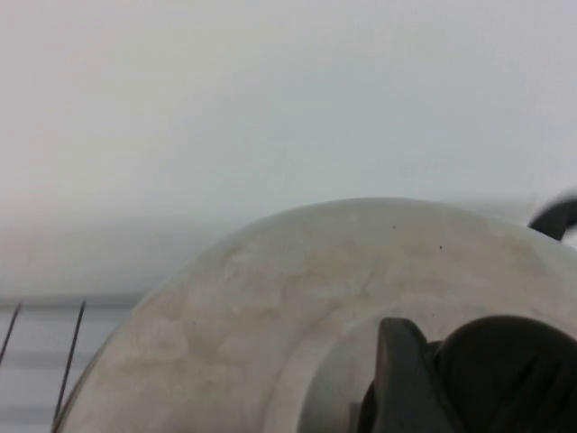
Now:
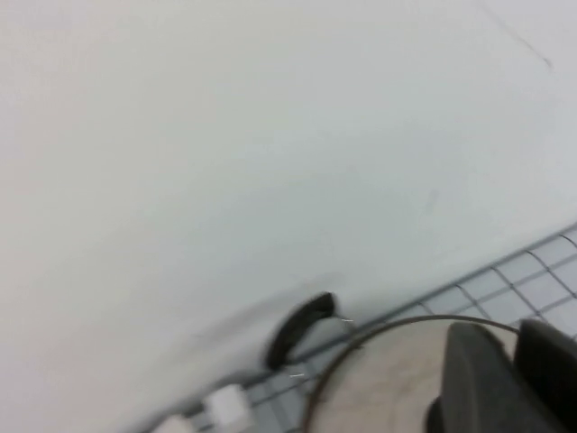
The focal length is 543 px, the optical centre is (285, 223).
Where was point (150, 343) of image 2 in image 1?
[323, 196]
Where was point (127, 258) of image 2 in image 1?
[375, 64]
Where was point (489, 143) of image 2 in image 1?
out of view
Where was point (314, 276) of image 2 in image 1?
[520, 200]
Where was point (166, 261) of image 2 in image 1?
[403, 93]
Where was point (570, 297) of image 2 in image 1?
out of view
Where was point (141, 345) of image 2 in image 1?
[314, 195]
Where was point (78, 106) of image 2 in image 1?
out of view
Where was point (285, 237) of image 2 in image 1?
[528, 130]
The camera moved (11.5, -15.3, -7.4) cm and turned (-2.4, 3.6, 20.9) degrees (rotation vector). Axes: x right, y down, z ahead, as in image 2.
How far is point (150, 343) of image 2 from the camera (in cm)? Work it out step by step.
In image 1: (323, 196)
Lens distortion: small
With the camera's turn undone = (323, 196) rotated by (2.4, -3.6, -20.9) degrees = (273, 168)
Shift in y = 168 - 343 = -175 px
Pixels from centre = 168 - 223 = -55 px
Depth = (focal length * move down - pixels from centre * move ahead) / shift = (543 * (-15.3) - (-55) * (-7.4)) / (-175) = (-8307.9 - 407) / (-175) = -8714.9 / (-175) = 49.8 cm
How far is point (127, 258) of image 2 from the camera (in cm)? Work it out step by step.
In image 1: (375, 64)
Lens distortion: small
With the camera's turn undone = (375, 64) rotated by (2.4, -3.6, -20.9) degrees = (275, 25)
Shift in y = 25 - 258 = -233 px
Pixels from centre = 25 - 223 = -198 px
Depth = (focal length * move down - pixels from centre * move ahead) / shift = (543 * (-15.3) - (-198) * (-7.4)) / (-233) = (-8307.9 - 1465.2) / (-233) = -9773.1 / (-233) = 41.9 cm
